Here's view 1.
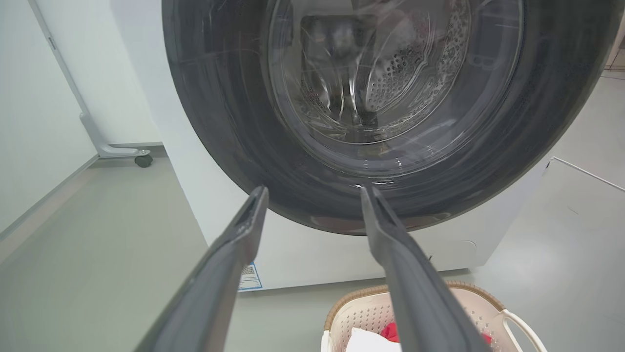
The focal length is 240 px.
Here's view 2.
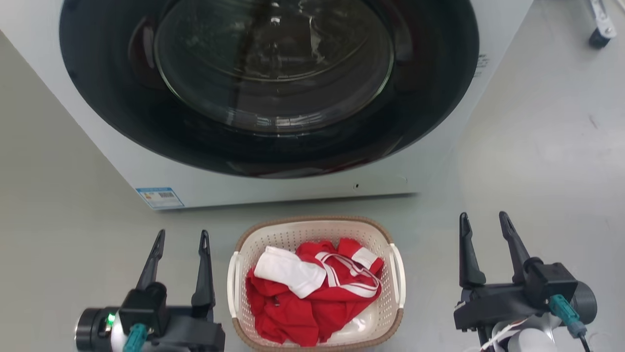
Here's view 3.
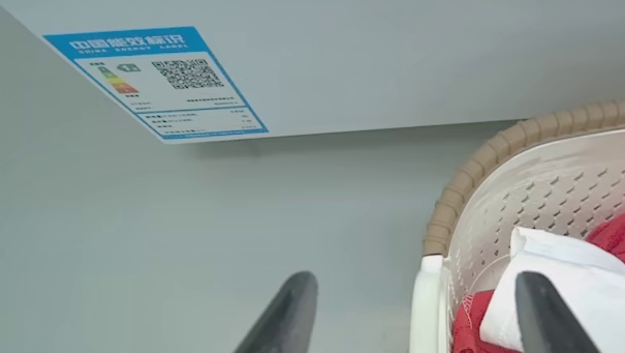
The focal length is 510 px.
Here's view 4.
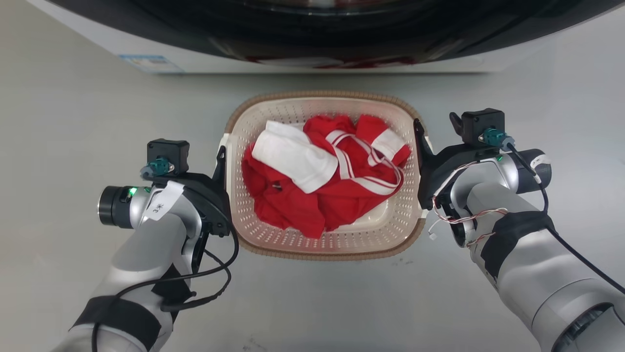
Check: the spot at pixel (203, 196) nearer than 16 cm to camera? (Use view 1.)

no

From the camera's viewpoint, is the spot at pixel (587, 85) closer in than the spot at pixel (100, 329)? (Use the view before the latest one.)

yes

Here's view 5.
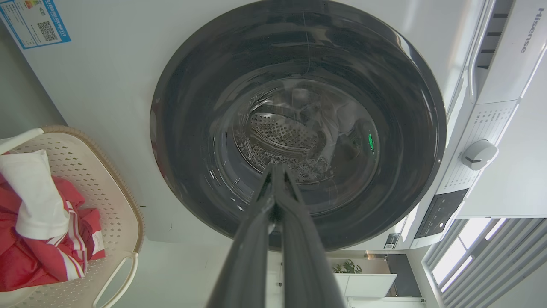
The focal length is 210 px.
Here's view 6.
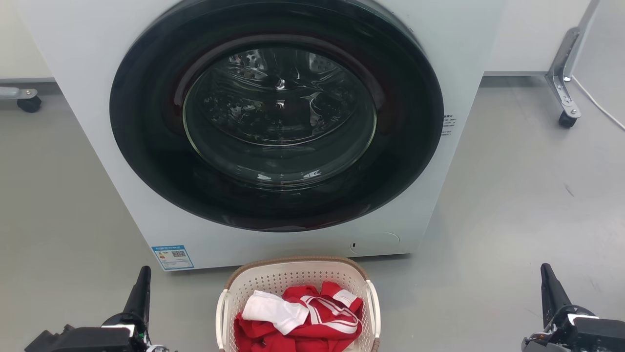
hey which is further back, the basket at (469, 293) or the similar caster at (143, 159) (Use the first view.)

the similar caster

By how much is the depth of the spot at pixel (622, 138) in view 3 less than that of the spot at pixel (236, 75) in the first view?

5.2 cm

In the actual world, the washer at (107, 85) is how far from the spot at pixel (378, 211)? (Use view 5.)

53.5 cm

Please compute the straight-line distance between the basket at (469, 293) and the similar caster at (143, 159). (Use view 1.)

119.4 cm

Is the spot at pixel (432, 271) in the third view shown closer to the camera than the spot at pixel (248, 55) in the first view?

yes

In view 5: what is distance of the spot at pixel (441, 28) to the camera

27.1 cm

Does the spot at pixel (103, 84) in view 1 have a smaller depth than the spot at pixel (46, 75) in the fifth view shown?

no

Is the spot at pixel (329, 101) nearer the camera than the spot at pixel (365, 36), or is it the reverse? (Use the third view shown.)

the spot at pixel (365, 36)

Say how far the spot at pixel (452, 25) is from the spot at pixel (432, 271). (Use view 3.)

13.5 cm

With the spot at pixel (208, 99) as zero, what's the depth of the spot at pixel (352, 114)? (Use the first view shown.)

8.1 cm

